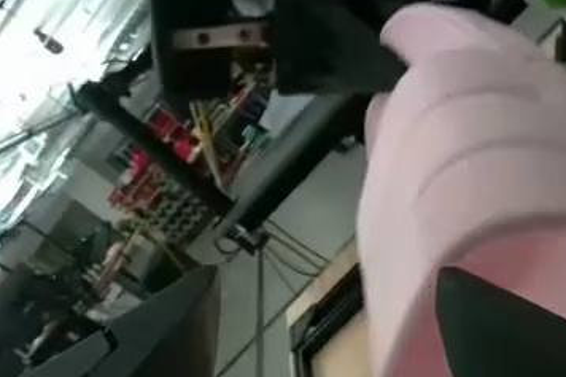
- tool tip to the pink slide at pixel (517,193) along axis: 0.9 inches
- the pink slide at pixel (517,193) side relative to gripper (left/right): right
